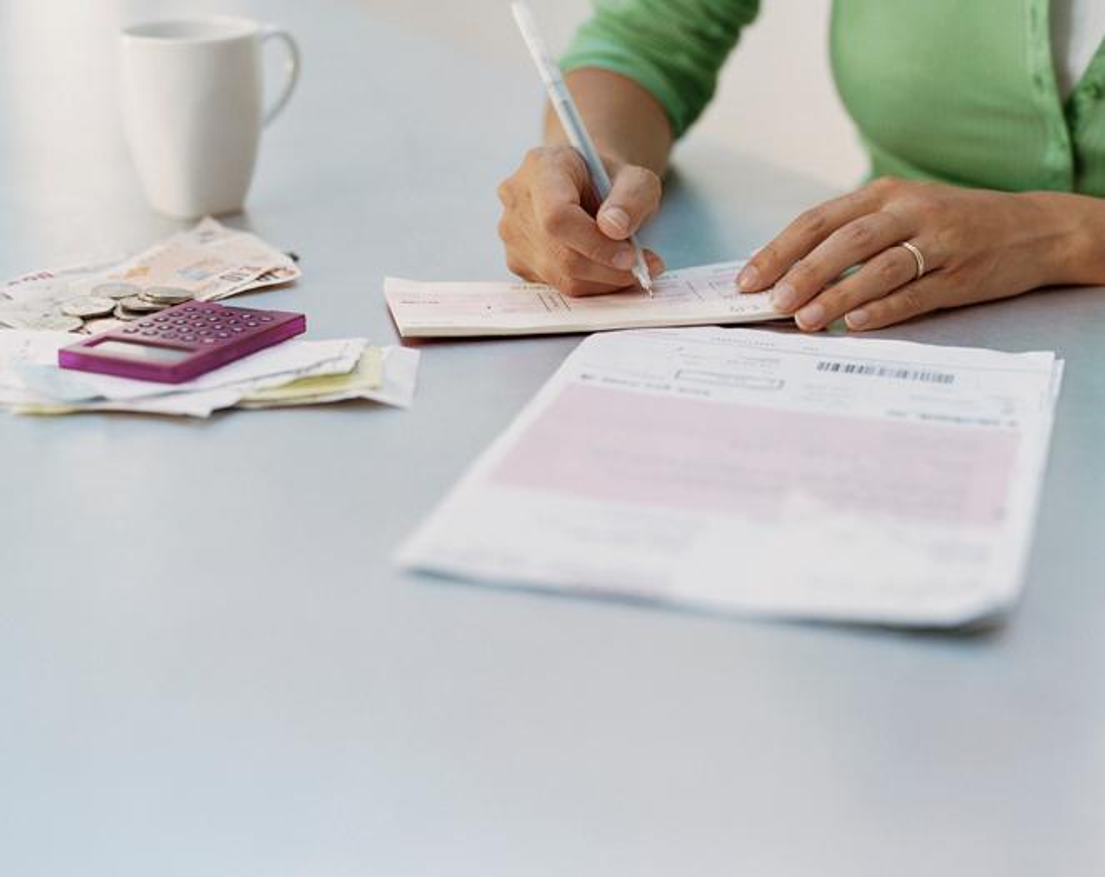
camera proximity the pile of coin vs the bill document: bill document
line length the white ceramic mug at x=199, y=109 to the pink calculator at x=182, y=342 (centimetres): 27.0
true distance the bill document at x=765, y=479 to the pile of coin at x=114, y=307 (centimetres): 34.0
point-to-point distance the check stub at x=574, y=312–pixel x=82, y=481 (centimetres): 25.4
